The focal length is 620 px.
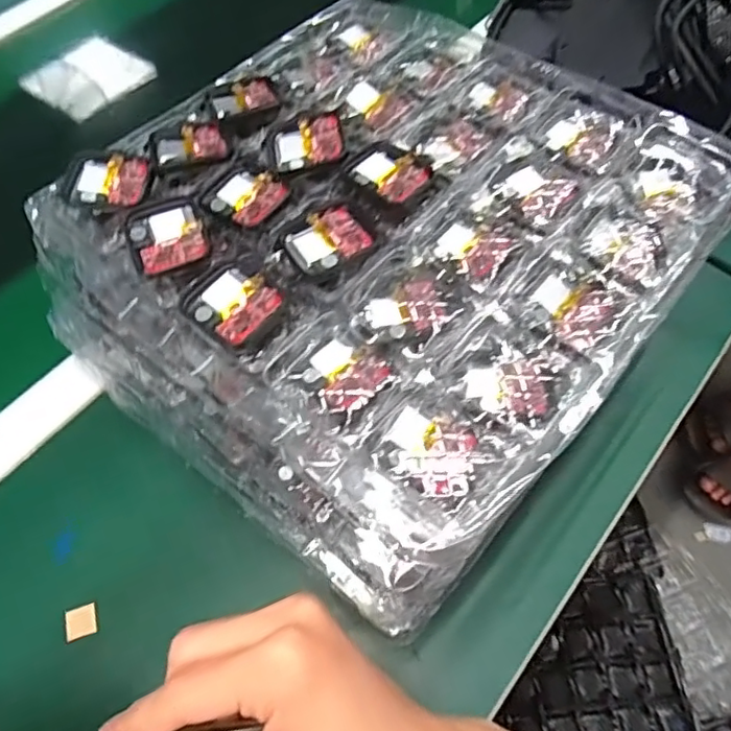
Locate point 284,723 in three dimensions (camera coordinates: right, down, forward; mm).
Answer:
(-30, 132, 230)

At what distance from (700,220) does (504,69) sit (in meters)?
0.150

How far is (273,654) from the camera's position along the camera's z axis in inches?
9.33

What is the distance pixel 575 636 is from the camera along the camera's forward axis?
0.919 m

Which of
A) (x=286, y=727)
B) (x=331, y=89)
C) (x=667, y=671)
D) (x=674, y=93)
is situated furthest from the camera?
(x=667, y=671)

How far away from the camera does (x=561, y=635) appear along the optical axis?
3.036 feet

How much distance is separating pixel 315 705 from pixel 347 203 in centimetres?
21.9

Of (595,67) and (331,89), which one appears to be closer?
(331,89)

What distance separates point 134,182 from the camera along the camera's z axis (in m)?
0.325

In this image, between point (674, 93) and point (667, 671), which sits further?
point (667, 671)

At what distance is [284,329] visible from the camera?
0.279 m

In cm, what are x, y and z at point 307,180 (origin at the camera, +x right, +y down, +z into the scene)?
(-3.1, -9.8, 32.4)

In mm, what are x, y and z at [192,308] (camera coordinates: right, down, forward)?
(-77, -26, 275)

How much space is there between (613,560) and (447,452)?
85.9cm

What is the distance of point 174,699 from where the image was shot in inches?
9.57

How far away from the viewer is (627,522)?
40.23 inches

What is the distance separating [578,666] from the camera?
90.1cm

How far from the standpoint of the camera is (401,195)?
0.309m

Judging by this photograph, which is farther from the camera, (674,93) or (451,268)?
(674,93)

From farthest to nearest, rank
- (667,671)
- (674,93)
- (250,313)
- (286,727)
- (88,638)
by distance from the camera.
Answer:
(667,671) > (674,93) > (88,638) > (250,313) > (286,727)

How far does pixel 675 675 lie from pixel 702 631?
93 millimetres

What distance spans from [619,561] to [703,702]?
0.212 m

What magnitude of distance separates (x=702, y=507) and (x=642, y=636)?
0.254m
